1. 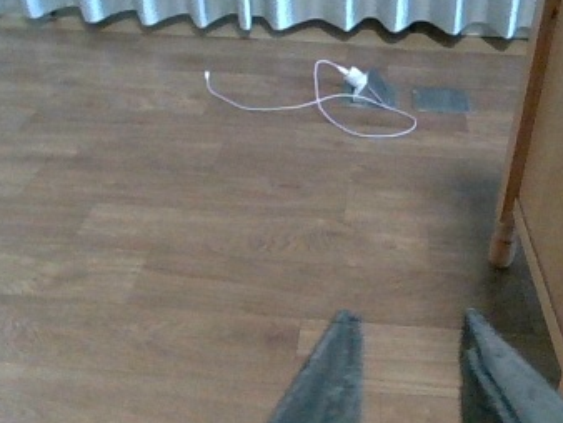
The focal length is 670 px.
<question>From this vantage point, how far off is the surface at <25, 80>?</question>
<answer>About 1516 mm</answer>
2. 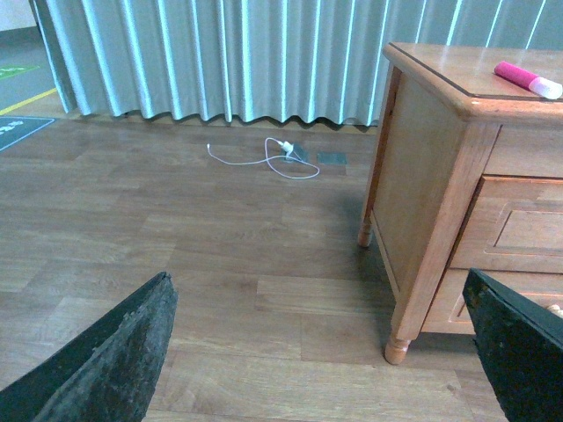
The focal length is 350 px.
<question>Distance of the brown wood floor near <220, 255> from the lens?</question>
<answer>About 936 mm</answer>
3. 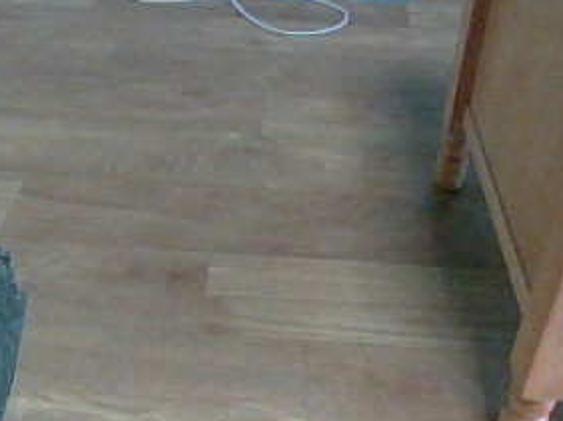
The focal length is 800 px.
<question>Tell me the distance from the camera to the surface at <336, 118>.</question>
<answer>About 1100 mm</answer>
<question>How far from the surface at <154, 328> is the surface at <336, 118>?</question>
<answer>About 433 mm</answer>
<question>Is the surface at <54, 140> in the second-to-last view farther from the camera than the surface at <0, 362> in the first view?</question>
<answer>Yep</answer>
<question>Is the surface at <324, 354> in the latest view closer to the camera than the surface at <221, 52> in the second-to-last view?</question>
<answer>Yep</answer>
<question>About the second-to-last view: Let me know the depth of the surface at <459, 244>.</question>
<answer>About 489 mm</answer>
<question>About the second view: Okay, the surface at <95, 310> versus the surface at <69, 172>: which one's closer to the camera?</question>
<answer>The surface at <95, 310></answer>
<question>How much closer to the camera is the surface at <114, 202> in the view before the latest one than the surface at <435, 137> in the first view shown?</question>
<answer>182 mm</answer>
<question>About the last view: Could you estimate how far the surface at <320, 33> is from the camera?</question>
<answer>About 1288 mm</answer>
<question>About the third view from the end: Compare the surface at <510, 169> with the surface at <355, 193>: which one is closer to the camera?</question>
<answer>The surface at <510, 169></answer>
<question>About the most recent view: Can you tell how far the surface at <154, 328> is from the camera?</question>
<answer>About 803 mm</answer>
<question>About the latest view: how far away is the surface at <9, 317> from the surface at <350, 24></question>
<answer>About 1273 mm</answer>
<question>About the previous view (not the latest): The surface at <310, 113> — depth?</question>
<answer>About 1698 mm</answer>
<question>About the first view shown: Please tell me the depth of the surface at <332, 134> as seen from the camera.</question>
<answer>About 1314 mm</answer>
